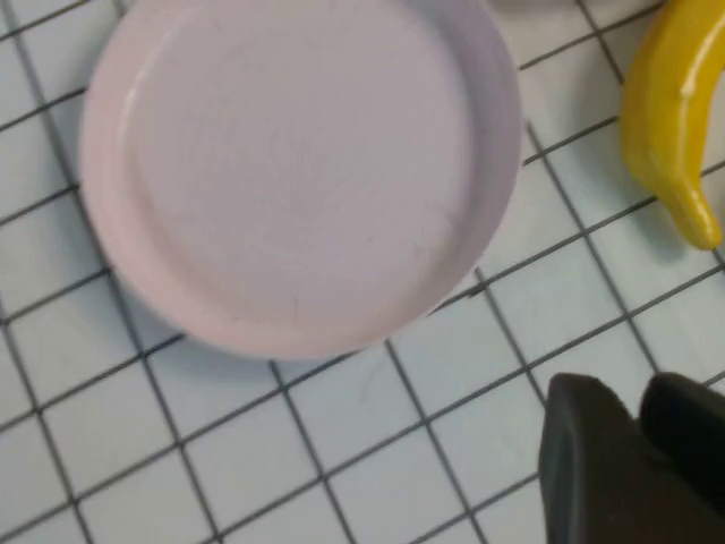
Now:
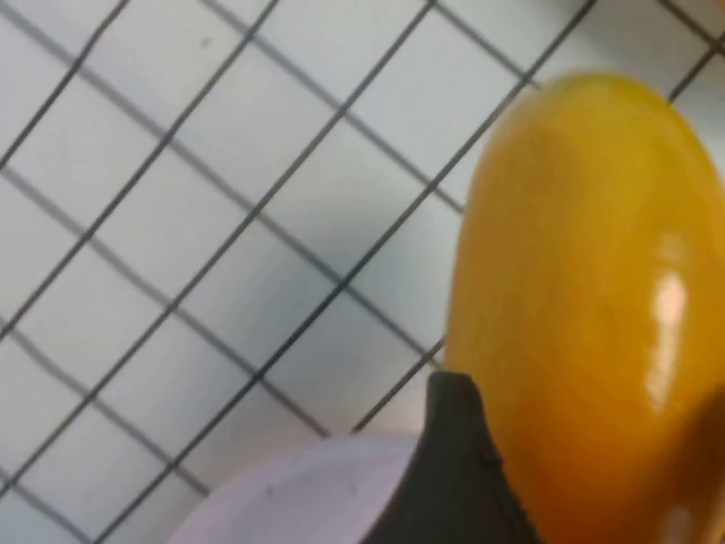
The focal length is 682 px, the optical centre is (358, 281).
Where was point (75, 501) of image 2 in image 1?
out of view
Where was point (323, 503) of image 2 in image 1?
[268, 51]
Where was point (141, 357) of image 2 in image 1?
out of view
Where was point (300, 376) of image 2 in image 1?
out of view
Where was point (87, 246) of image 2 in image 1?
out of view
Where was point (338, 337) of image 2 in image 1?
out of view
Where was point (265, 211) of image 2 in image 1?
out of view
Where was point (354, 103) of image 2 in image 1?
out of view
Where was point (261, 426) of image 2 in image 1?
out of view
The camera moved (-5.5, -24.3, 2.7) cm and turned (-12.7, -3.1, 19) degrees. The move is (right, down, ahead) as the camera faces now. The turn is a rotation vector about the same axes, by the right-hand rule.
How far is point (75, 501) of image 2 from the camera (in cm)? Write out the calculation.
In image 1: out of view, so can't triangulate
Depth by eye ≈ 27.8 cm
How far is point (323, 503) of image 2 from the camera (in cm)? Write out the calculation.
In image 1: (268, 51)
Lens distortion: small
Without the rotation = (268, 51) rotated by (12.7, 3.1, -19) degrees = (195, -86)
Shift in y = -86 - 503 = -589 px
Pixels from centre = -86 - 281 = -367 px
Depth = (focal length * move down - pixels from centre * move ahead) / shift = (682 * (-24.3) - (-367) * 2.7) / (-589) = (-16572.6 - (-990.9)) / (-589) = -15581.7 / (-589) = 26.5 cm
